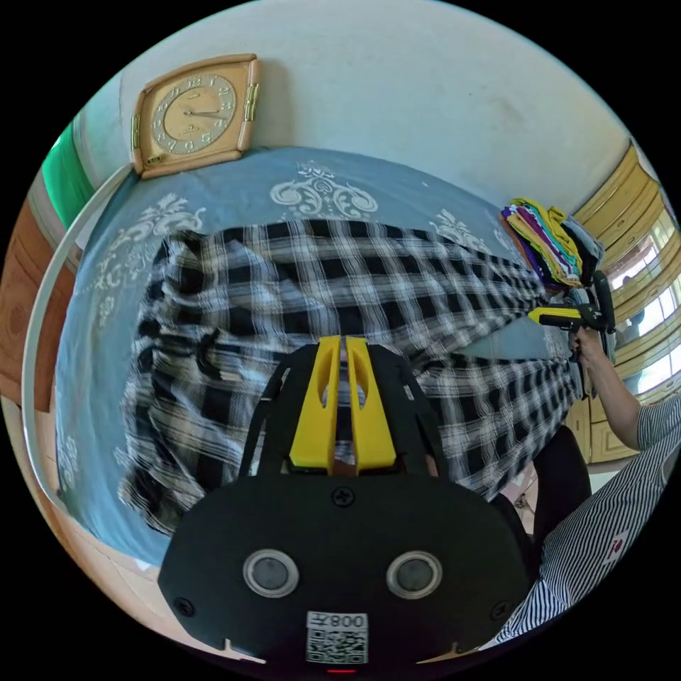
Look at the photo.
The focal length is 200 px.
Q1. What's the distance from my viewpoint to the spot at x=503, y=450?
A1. 24.6 cm

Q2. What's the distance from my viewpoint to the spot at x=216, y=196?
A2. 28.6 cm

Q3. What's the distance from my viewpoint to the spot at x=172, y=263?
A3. 19.3 cm

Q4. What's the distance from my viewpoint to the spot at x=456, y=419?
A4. 24.7 cm

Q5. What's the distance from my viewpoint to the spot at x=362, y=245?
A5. 31.7 cm

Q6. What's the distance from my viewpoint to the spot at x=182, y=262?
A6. 20.0 cm

